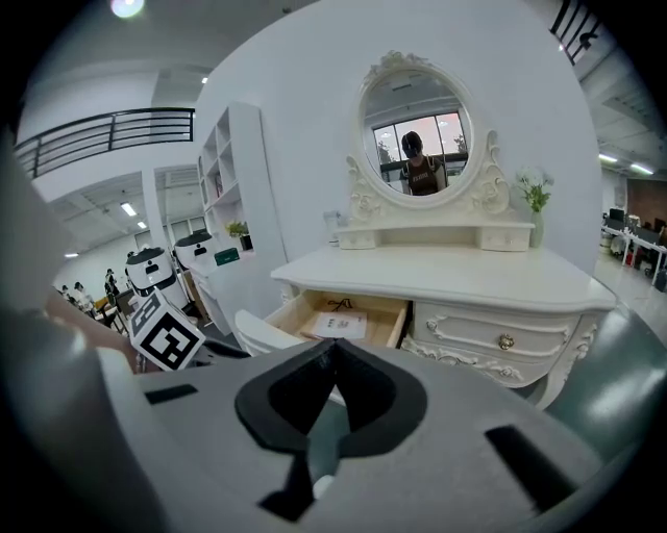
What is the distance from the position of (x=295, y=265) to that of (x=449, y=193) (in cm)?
65.7

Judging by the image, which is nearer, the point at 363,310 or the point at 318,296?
the point at 363,310

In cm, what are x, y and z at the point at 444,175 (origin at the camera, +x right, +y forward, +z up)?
(43.2, 49.8, 33.9)

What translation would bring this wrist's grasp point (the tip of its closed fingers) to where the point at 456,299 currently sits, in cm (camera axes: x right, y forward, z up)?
(23.3, 13.6, -1.8)

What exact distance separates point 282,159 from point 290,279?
0.896 metres

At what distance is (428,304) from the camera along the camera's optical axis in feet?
0.961

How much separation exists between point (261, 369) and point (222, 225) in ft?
5.698

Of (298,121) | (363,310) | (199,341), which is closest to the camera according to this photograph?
(199,341)

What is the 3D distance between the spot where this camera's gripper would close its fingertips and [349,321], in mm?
358

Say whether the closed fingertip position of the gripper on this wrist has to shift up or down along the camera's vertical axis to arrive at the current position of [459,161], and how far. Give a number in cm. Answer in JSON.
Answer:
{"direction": "up", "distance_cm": 43.5}

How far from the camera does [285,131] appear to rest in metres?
0.839

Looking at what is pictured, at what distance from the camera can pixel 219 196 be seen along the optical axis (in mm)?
1278

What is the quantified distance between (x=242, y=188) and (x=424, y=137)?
107.4cm

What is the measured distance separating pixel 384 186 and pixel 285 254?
90.8 cm

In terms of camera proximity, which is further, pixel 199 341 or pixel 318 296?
pixel 318 296

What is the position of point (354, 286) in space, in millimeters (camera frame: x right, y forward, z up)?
(47, 363, -61)

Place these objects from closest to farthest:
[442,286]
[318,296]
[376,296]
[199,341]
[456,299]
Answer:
[199,341]
[456,299]
[442,286]
[376,296]
[318,296]

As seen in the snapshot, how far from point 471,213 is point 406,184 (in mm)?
286

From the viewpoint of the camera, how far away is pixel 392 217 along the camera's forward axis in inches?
25.44

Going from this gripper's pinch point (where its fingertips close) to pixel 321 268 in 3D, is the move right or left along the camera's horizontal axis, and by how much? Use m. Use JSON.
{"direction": "left", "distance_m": 0.039}

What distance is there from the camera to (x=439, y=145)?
1.533 feet

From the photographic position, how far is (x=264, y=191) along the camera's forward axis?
1037mm

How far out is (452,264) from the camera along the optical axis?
355 mm

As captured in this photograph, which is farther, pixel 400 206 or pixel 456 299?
pixel 400 206

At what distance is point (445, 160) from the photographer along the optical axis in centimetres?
47.7

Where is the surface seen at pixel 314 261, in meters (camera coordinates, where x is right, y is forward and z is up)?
(-0.082, 0.605, -0.003)

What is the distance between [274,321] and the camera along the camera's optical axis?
401mm
